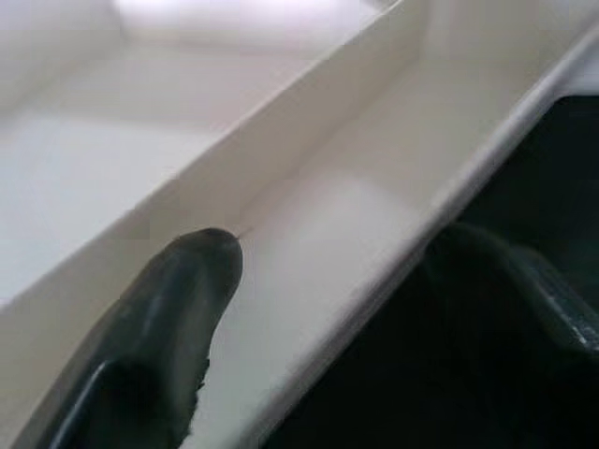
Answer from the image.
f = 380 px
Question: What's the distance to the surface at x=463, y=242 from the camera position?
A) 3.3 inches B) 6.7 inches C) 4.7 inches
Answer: A

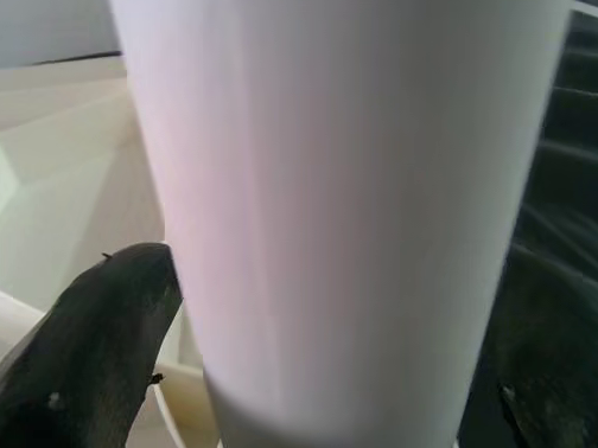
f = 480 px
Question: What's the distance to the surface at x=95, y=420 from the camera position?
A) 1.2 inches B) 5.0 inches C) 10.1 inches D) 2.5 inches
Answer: D

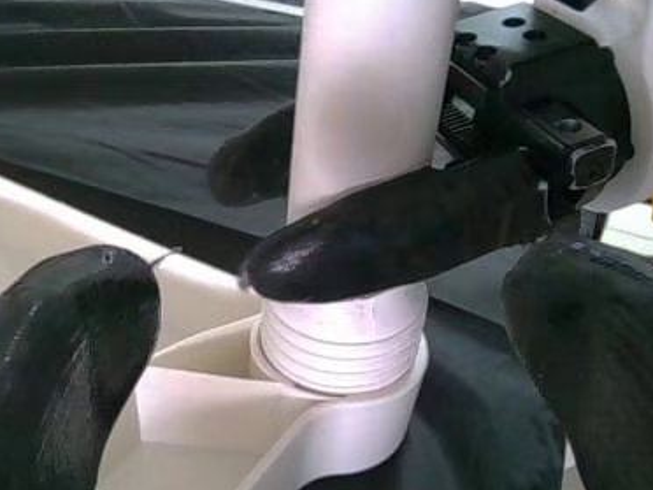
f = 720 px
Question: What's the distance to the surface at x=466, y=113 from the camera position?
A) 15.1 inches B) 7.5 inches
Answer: B

